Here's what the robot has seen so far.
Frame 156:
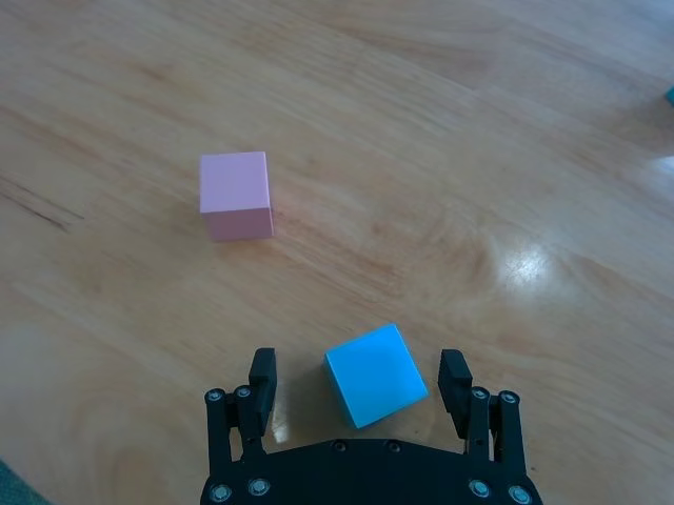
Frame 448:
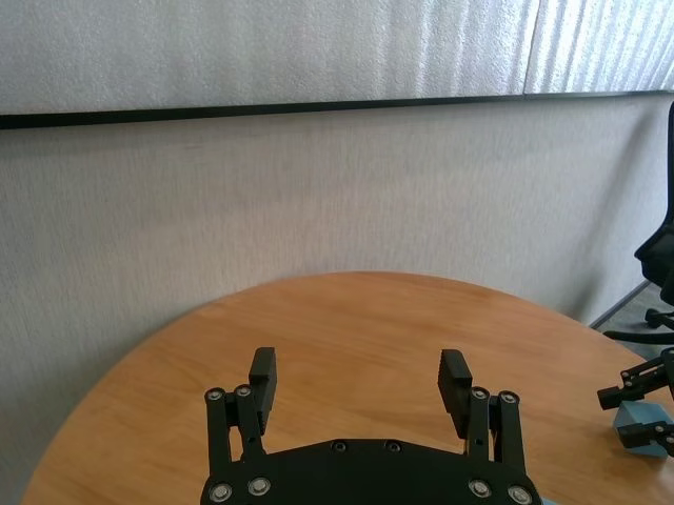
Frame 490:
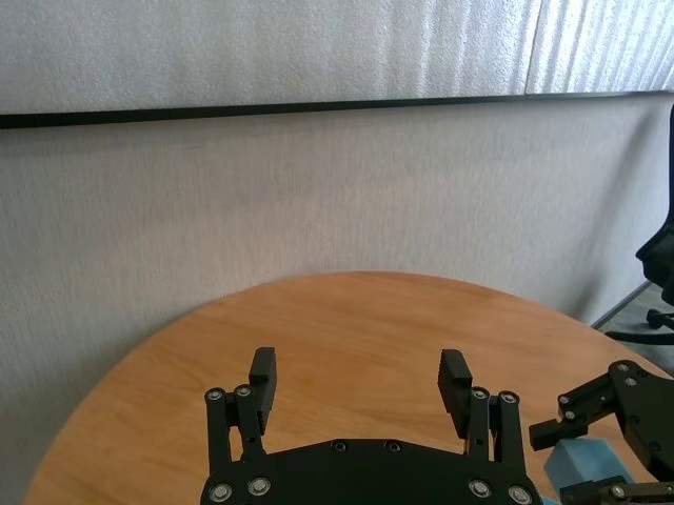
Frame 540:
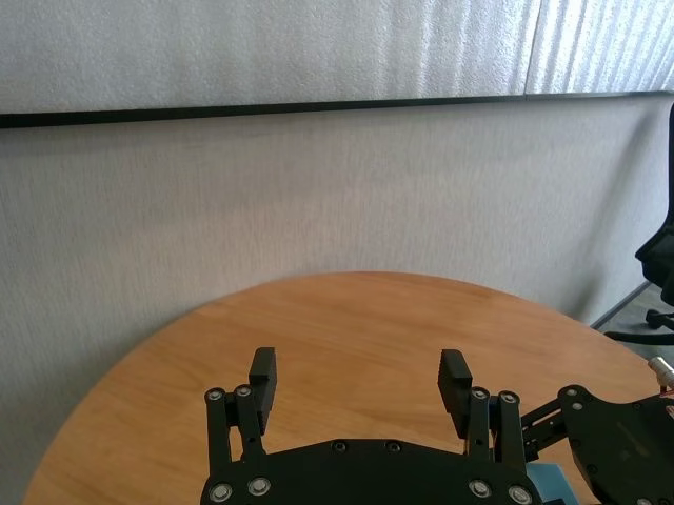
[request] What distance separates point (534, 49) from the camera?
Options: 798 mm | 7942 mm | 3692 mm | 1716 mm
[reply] 798 mm
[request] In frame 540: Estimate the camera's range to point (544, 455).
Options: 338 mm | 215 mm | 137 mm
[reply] 338 mm
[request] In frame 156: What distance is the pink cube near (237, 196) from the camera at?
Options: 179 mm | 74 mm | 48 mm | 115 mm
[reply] 179 mm
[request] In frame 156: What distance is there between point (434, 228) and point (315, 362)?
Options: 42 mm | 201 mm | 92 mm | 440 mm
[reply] 92 mm
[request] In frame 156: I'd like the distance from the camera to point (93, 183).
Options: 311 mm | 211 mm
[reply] 211 mm
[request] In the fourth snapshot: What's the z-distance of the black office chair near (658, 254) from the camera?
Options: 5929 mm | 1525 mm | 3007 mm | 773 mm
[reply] 1525 mm
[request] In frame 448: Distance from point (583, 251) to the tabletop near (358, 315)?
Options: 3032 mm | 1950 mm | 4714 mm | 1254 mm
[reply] 1254 mm
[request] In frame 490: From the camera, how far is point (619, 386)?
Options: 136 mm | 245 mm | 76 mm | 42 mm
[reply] 245 mm
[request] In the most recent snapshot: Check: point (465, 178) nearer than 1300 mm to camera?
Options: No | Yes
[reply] Yes
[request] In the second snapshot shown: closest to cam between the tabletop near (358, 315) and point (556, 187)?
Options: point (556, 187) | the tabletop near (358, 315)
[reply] the tabletop near (358, 315)
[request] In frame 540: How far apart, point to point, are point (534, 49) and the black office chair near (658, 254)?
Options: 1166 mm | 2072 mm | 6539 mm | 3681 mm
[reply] 1166 mm
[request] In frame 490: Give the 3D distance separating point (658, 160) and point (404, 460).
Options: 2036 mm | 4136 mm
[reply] 2036 mm
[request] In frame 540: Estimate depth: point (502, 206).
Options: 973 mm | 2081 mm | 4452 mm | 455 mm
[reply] 973 mm
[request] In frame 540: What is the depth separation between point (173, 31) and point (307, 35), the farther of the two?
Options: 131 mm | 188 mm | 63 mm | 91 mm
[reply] 91 mm
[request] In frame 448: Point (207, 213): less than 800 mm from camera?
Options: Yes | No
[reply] Yes
